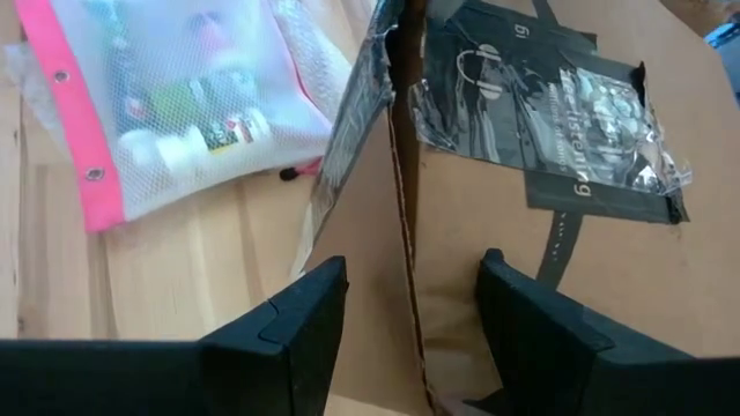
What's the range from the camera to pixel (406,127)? 4.5 in
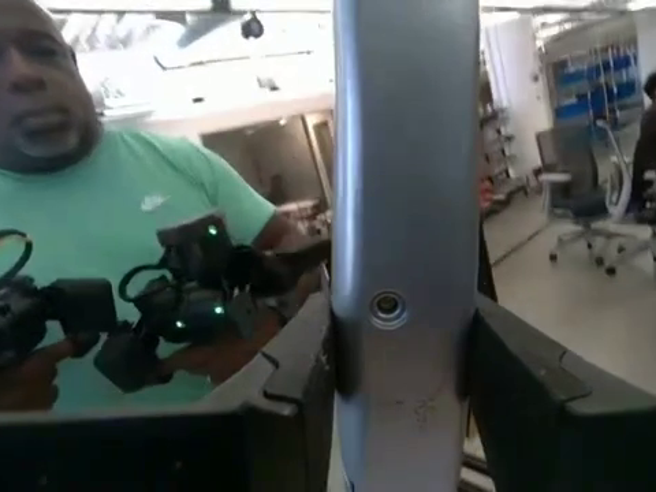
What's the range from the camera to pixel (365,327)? 3.7 in
